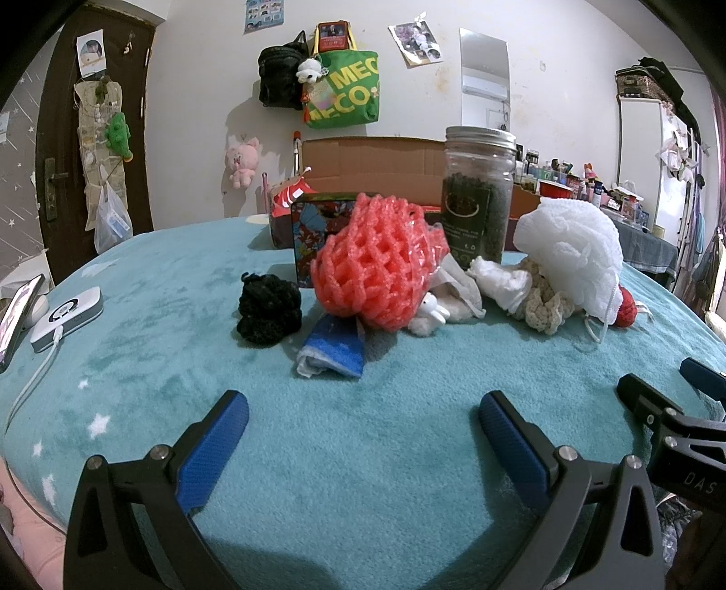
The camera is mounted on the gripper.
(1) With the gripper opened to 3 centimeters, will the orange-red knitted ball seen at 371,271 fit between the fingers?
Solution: Nope
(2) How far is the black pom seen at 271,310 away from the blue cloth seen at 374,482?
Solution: Around 9.7 centimeters
